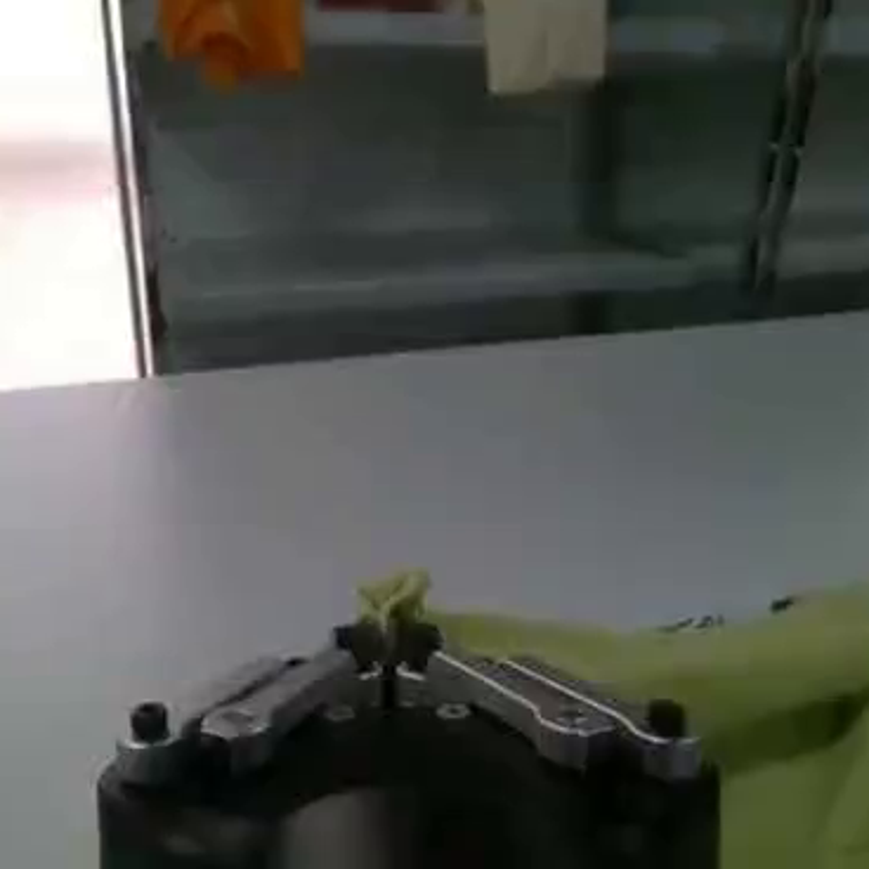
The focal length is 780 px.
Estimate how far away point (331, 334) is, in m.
1.519
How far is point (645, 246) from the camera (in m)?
1.419
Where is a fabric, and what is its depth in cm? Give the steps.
Pixel: (242, 36)
Edge pixels: (161, 44), (303, 44)
Span in pixels = 303 - 161 = 142 px
Actual span ≈ 17.9 cm
Distance = focal length × actual span / span in pixels = 780 × 17.9 / 142 = 98.3 cm
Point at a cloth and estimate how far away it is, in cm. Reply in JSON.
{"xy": [525, 67], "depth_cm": 110.4}
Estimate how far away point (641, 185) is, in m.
1.600
